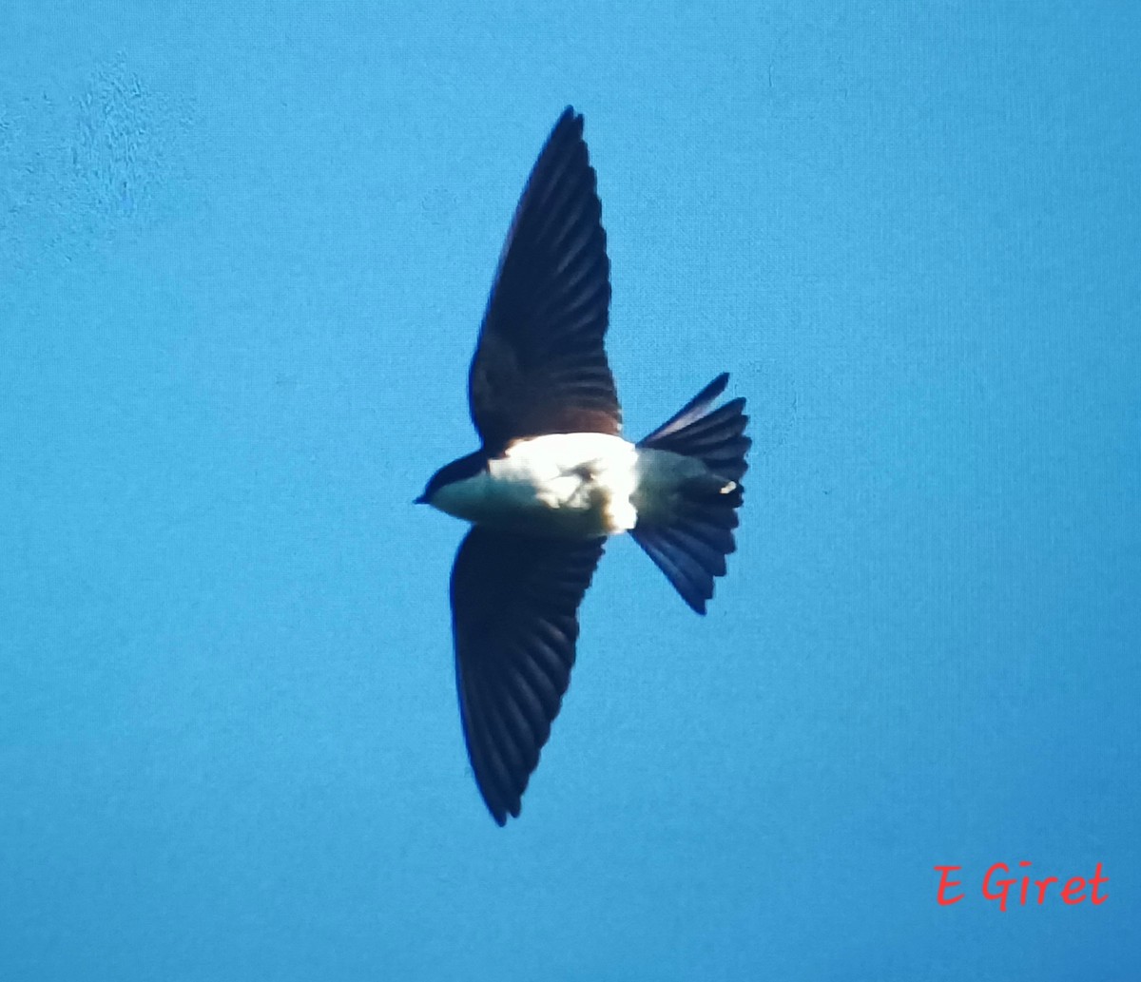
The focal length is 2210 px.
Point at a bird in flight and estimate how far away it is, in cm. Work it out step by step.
Location: (565, 477)
Opposite edges: (513, 814), (582, 124)
Apparent size = √((582 - 513)² + (814 - 124)²) = 693 px
True size ≈ 26.2 cm
Distance from the camera = focal length · true size / apparent size = 2210 · 26.2 / 693 = 83.6 cm
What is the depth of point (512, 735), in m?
0.841
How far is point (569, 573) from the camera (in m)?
0.850
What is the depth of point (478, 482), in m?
0.819
